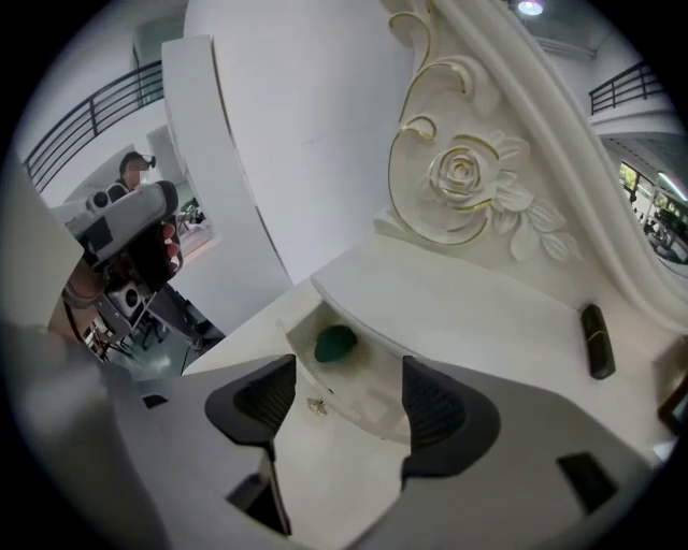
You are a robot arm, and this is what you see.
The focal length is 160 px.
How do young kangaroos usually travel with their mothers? Young kangaroos usually travel in their mother's pouch.
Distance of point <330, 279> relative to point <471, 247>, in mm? 171
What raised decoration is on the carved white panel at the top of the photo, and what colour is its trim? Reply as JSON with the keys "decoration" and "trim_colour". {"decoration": "a rose with leaves and curling scrolls", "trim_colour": "gold"}
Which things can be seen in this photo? In view are a white piece of furniture with a carved panel, an open compartment holding a green object, a small black object, a gripper's two jaws, a person, some equipment and black railings.
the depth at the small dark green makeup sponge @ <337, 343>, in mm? 189
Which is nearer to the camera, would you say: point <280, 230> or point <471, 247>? point <471, 247>
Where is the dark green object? The dark green object is inside the small open compartment at the front of the white furniture.
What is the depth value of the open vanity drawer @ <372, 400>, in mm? 152
